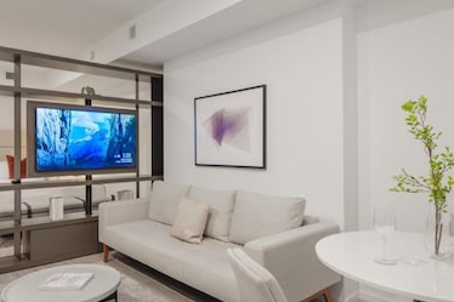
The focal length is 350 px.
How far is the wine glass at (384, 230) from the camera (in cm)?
156.4
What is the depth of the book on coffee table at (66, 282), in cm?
243.0
